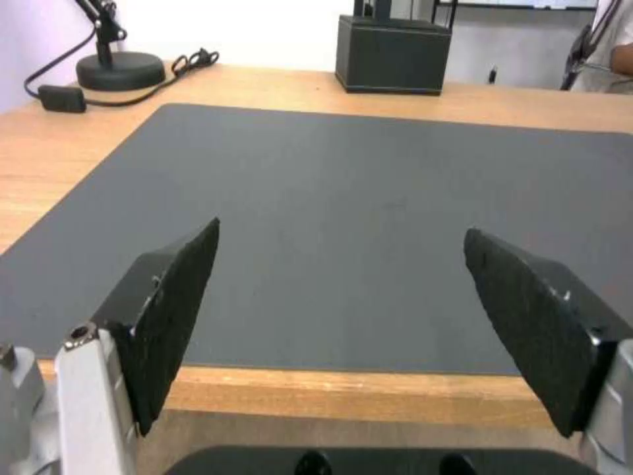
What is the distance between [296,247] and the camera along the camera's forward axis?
0.922 feet

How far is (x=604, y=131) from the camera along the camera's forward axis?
54.5cm

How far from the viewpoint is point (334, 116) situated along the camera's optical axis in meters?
0.520

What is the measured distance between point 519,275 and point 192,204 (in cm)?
28.7

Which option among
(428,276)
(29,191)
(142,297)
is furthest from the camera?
(29,191)

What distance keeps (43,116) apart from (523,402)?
2.040ft

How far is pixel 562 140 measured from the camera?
50.3cm

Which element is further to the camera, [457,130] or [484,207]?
[457,130]

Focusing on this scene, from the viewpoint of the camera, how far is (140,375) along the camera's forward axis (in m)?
0.080

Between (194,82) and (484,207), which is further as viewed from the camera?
(194,82)

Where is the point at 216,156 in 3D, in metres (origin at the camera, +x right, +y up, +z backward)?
(-0.119, 0.076, -0.395)

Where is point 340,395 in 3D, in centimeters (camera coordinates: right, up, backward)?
(1.6, -7.0, -19.2)

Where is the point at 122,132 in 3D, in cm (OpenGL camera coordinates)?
(-26.0, 10.9, -43.6)

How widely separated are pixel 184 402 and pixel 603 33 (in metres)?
2.479

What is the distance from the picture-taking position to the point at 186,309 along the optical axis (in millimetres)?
105

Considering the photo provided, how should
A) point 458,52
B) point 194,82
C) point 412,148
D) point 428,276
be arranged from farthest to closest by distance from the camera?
1. point 458,52
2. point 194,82
3. point 412,148
4. point 428,276

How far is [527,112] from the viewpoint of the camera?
607 mm

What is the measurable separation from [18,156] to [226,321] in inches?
13.19

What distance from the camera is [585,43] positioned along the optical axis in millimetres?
1840

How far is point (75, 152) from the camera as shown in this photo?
1.267 ft

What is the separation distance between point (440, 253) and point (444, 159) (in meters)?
0.178

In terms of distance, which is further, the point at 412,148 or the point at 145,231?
the point at 412,148

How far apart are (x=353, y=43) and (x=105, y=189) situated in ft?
1.500
